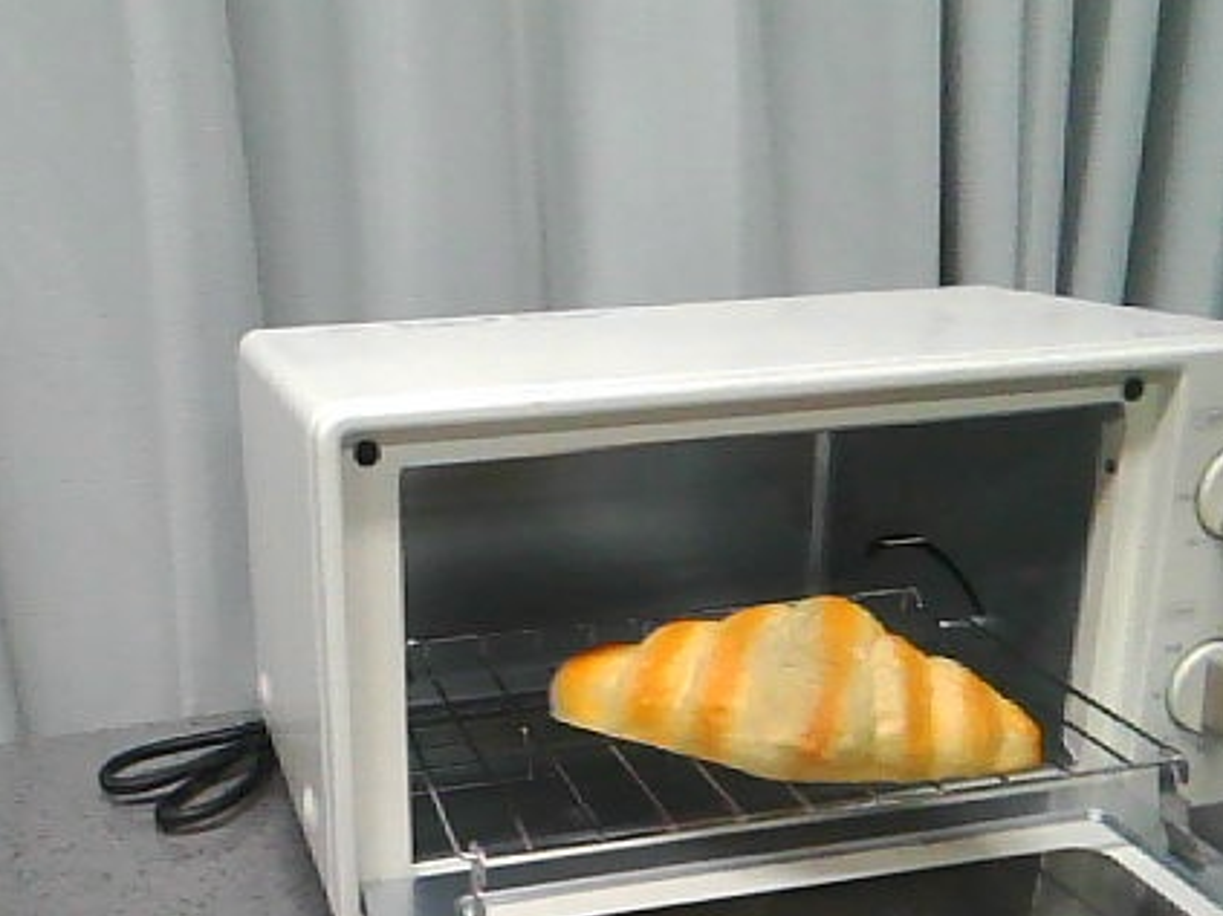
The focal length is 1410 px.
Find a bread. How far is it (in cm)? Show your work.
Pixel: (796, 689)
Edge pixels: (550, 689), (993, 689)
Size in pixels = 993 − 550 = 443 px
True size ≈ 14.3 cm
Distance = focal length × true size ÷ size in pixels = 1410 × 14.3 ÷ 443 = 45.5 cm
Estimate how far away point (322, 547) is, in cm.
42.3
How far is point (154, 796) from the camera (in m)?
0.633
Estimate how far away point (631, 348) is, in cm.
50.4
